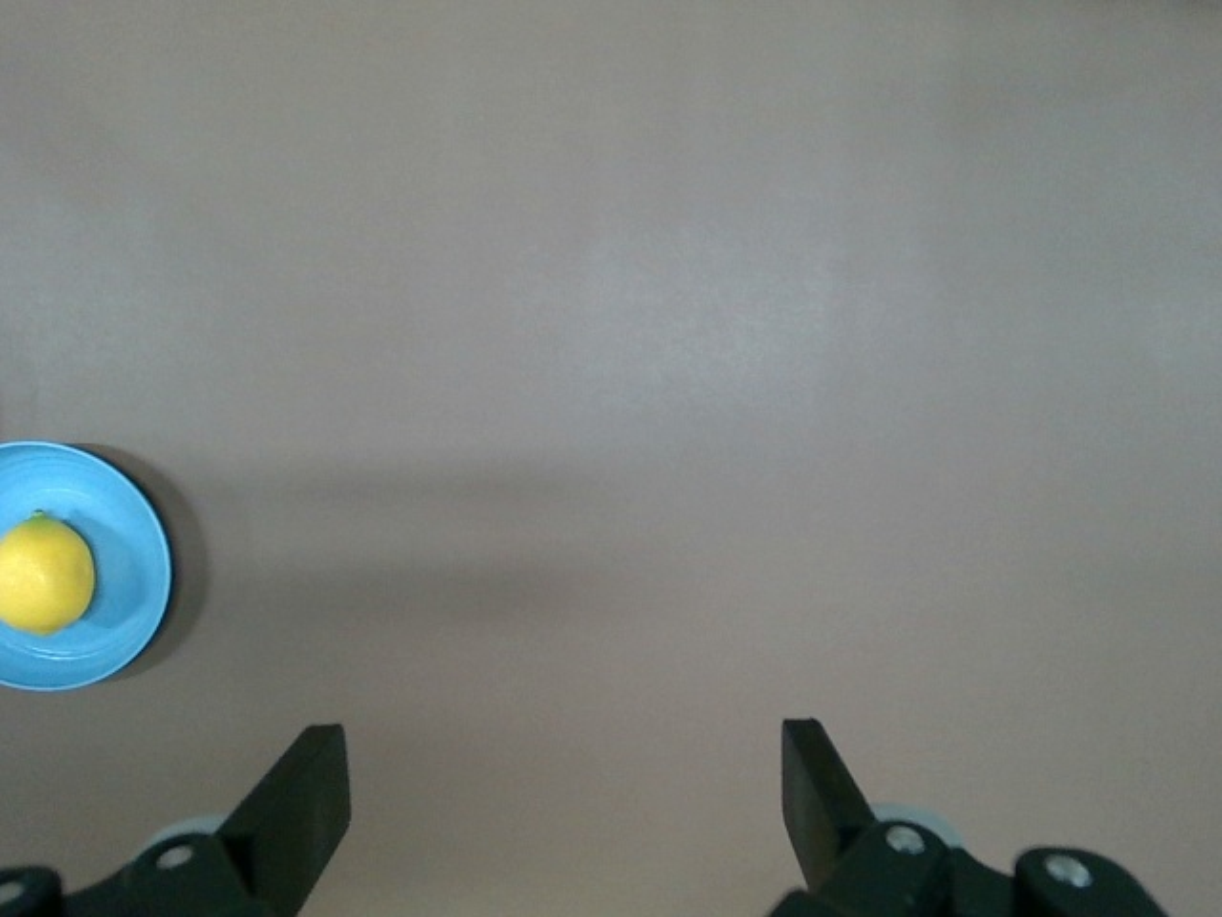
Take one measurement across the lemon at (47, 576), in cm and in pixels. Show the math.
Real size ≈ 8.9 cm
Edges: (47, 516), (47, 635)
Size in pixels = 635 − 516 = 119 px
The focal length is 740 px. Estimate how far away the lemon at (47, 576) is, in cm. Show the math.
Depth = focal length × real size ÷ size in pixels = 740 × 8.9 ÷ 119 = 55.3 cm
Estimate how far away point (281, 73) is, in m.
0.566
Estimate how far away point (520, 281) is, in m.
0.586
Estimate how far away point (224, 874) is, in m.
0.099
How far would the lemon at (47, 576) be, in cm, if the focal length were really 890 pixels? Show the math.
Depth = focal length × real size ÷ size in pixels = 890 × 8.9 ÷ 119 = 66.6 cm
